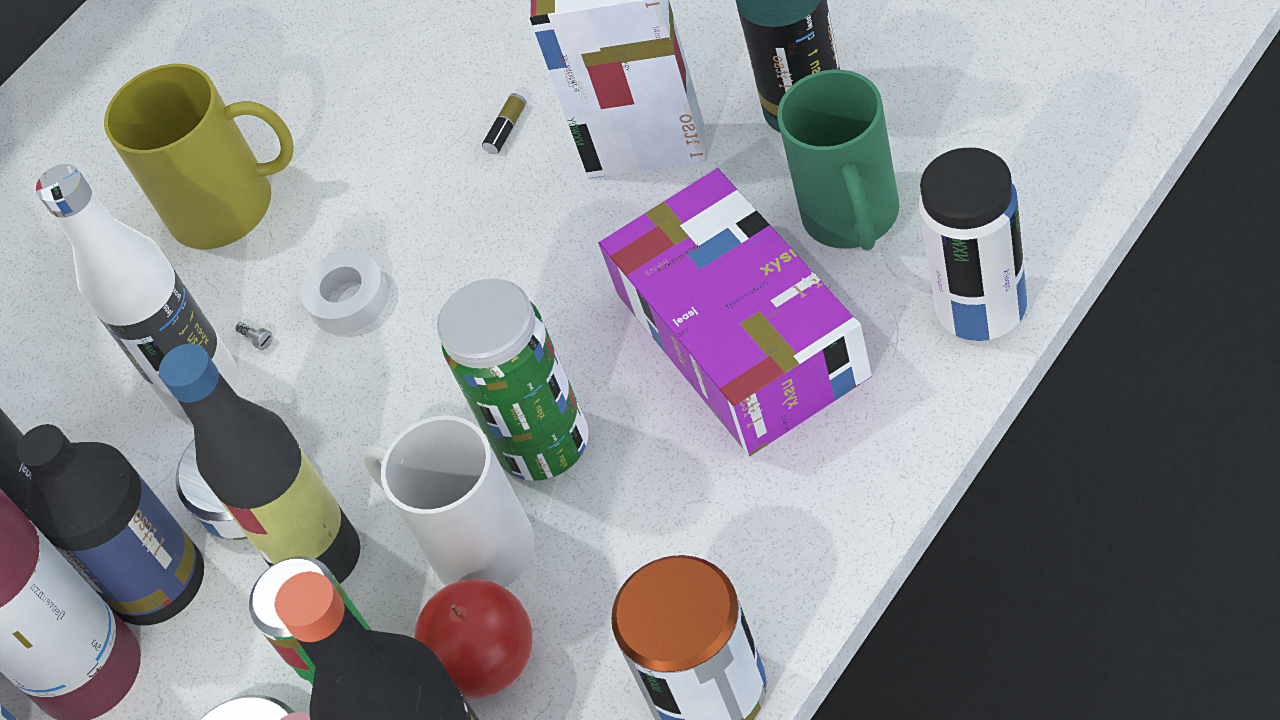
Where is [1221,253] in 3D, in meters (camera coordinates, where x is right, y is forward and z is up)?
(0.661, 2.302, 0.121)

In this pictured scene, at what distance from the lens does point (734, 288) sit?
133.2 centimetres

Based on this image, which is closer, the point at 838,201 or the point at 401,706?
the point at 401,706

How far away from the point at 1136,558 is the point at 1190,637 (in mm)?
104

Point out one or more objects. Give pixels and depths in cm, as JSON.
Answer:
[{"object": "bottle", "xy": [129, 283], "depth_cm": 133.2}, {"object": "bolt", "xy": [256, 336], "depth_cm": 145.9}]

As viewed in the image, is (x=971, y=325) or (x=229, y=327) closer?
(x=971, y=325)

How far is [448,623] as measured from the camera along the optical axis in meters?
1.231

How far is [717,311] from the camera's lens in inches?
52.16

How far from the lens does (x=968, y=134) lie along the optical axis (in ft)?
4.738

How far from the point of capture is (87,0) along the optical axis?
1727 millimetres

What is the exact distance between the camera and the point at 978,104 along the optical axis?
57.39 inches

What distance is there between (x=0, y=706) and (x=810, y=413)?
1.800 feet

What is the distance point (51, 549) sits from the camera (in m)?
1.244

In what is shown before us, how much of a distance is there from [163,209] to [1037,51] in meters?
0.654

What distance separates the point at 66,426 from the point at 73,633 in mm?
247

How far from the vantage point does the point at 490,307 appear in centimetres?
125.3

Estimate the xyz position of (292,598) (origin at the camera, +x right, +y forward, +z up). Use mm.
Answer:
(-169, 985, -116)
